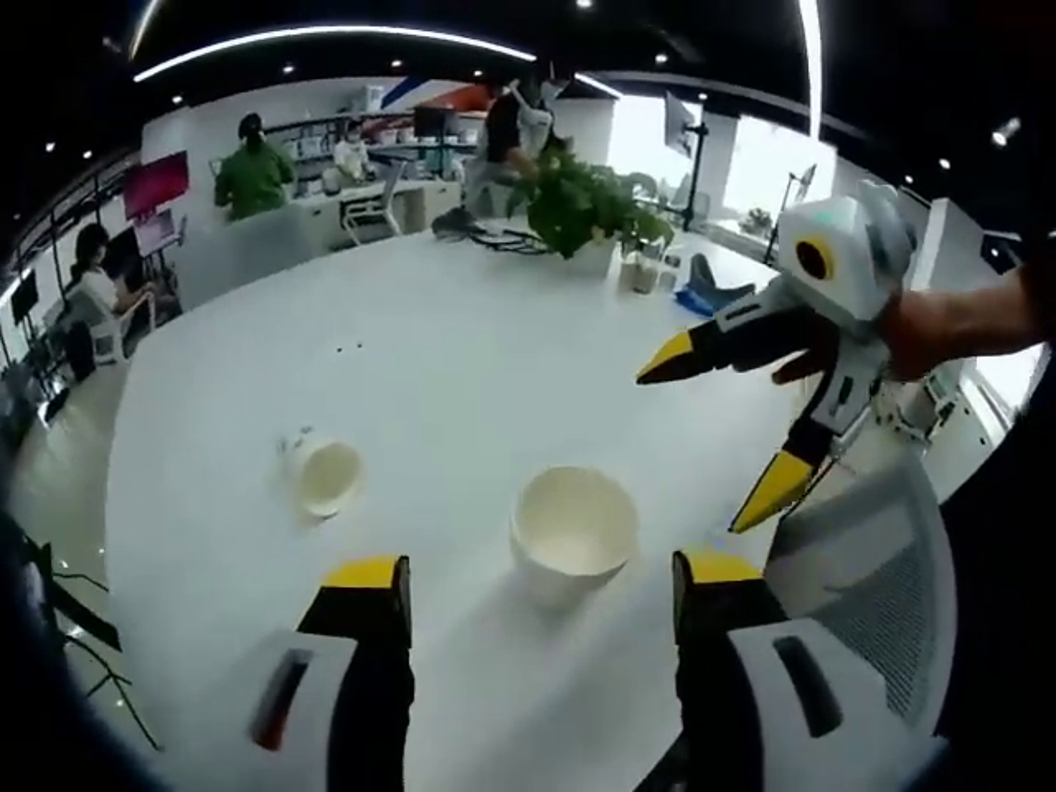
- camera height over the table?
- 27.8 cm.
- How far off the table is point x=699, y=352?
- 17.3 cm.
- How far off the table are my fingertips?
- 16.1 cm.
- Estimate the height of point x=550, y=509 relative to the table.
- 9.4 cm.
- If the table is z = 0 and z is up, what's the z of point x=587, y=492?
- 9.9 cm.
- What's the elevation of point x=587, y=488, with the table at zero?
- 10.1 cm.
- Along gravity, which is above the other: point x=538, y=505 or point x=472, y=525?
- Point x=538, y=505.
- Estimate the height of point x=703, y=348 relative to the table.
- 17.6 cm.
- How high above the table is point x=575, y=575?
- 10.6 cm.
